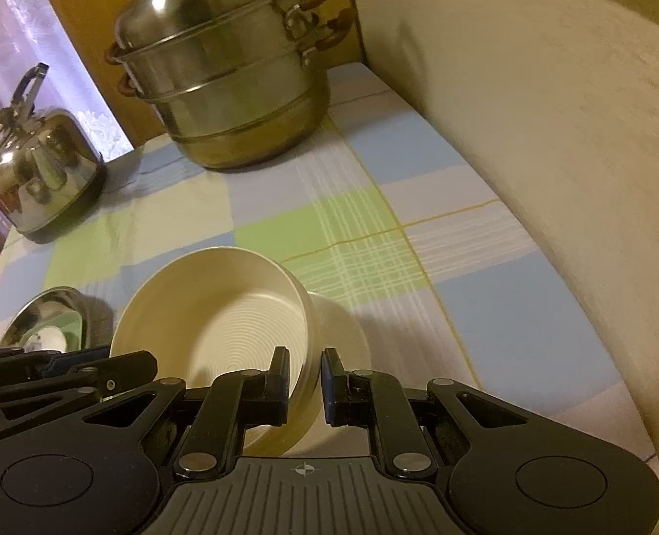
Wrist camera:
Does the surface at (586, 266) appear closer to the camera than the surface at (157, 185) in this picture?

Yes

How far off is the surface at (258, 188) from whoever took this picture? In cm, please. Just the number.

46

Taking depth into account, what's the distance between the surface at (550, 123) and the surface at (350, 65)? In cm, please. Just the number.

50

is the surface at (476, 170) more distant from the lens than the surface at (554, 69)

Yes

What's farther from the viewpoint: the surface at (550, 123) or the surface at (350, 65)?

surface at (350, 65)

The surface at (586, 266) from the surface at (554, 69), distance? In cm, please. Just the number.

16

